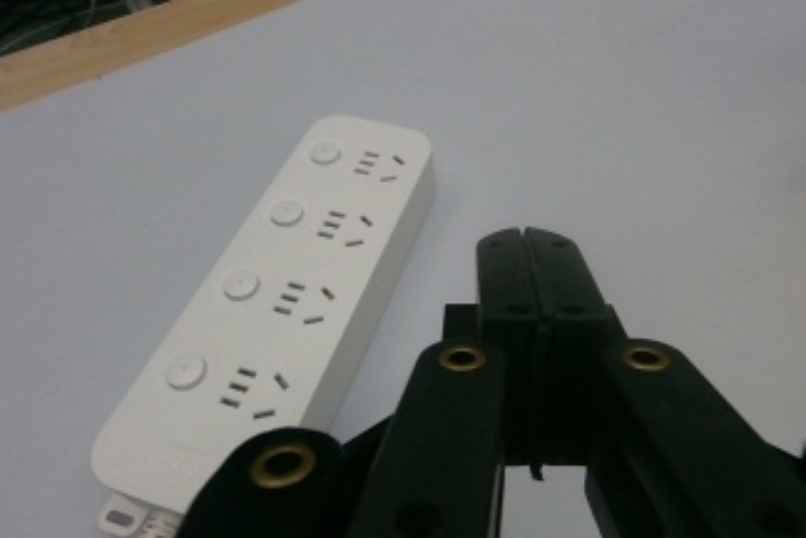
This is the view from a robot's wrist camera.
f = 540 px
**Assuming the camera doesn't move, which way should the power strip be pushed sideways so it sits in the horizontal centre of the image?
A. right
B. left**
A

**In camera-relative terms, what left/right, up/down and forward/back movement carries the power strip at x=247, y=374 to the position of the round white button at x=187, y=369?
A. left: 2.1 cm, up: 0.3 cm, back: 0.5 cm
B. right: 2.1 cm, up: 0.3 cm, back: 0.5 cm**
A

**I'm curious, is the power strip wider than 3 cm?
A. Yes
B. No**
A

